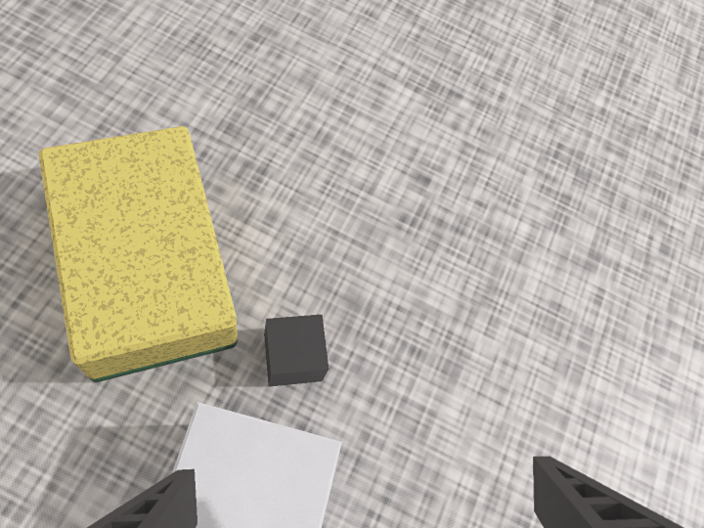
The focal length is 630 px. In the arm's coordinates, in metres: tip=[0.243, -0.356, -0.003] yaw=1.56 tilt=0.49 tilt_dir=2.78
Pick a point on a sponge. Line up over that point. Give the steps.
Sponge: at (135, 253)
Where the gripper would land: (326, 501)
Error right in the picture ≈ -0.076 m
Error up in the picture ≈ 0.099 m
Picture right, in the arm's axes = (cos(yaw), sin(yaw)) = (cos(1.56), sin(1.56)) = (0.011, 1.000)
Picture up, in the arm's axes = (-sin(yaw), cos(yaw)) = (-1.000, 0.011)
Move = error right × picture right + error up × picture up = -0.076 × (0.011, 1.000) + 0.099 × (-1.000, 0.011) = (-0.100, -0.075) m
Target = tip + move = (0.243, -0.356) + (-0.100, -0.075) = (0.143, -0.431) m
Distance to move = √((-0.100)² + (-0.075)²) = 0.125 m
Lined up before moving (within 0.02 m)? 0.125 ≥ 0.02, so no
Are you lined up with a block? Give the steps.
Block: at (295, 350)
Where the gripper would land: (326, 501)
Error right in the picture ≈ -0.009 m
Error up in the picture ≈ 0.062 m
Picture right, in the arm's axes = (cos(yaw), sin(yaw)) = (cos(1.56), sin(1.56)) = (0.011, 1.000)
Picture up, in the arm's axes = (-sin(yaw), cos(yaw)) = (-1.000, 0.011)
Move = error right × picture right + error up × picture up = -0.009 × (0.011, 1.000) + 0.062 × (-1.000, 0.011) = (-0.062, -0.008) m
Target = tip + move = (0.243, -0.356) + (-0.062, -0.008) = (0.181, -0.364) m
Distance to move = √((-0.062)² + (-0.008)²) = 0.063 m
Lined up (within 0.02 m)? 0.063 ≥ 0.02, so no
